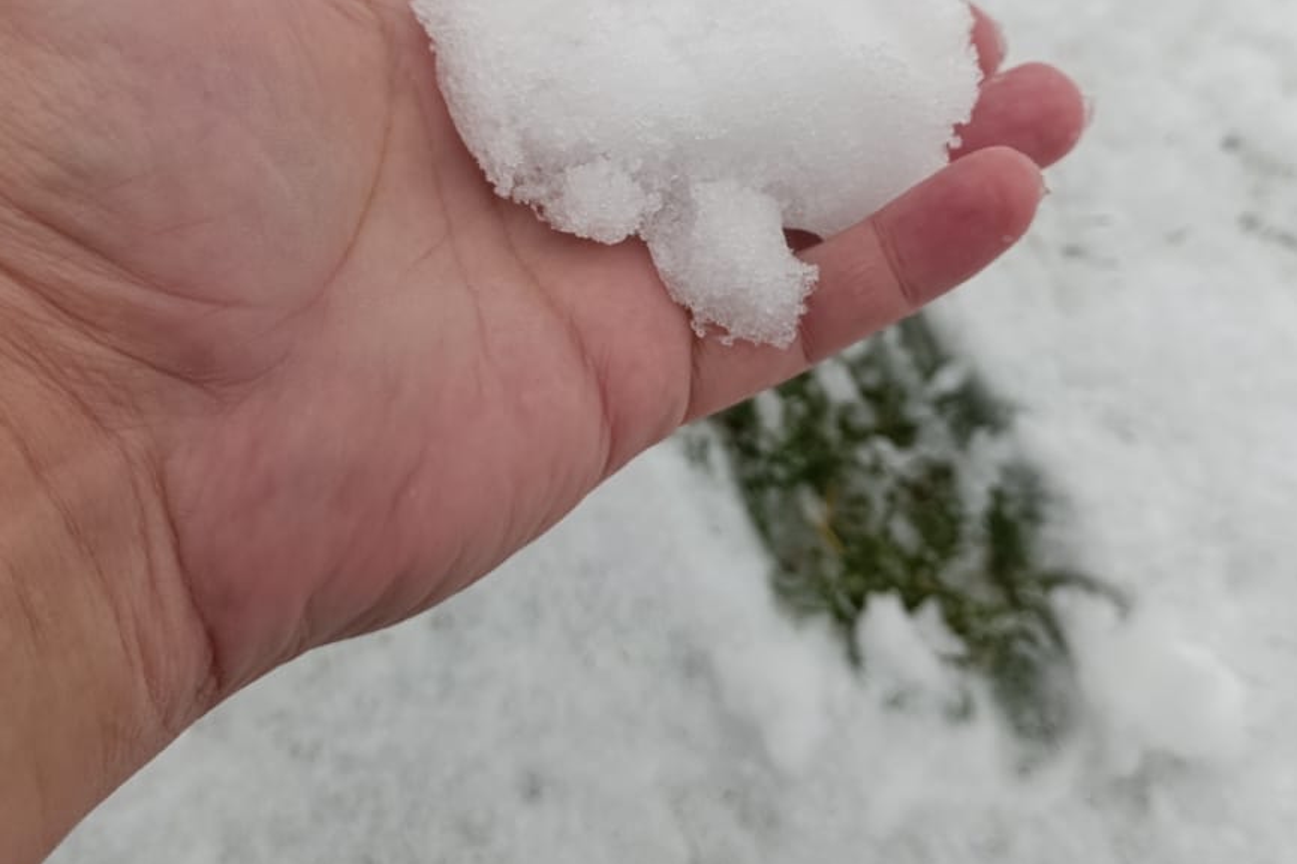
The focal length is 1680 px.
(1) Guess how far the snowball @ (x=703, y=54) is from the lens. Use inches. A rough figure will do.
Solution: about 8 inches
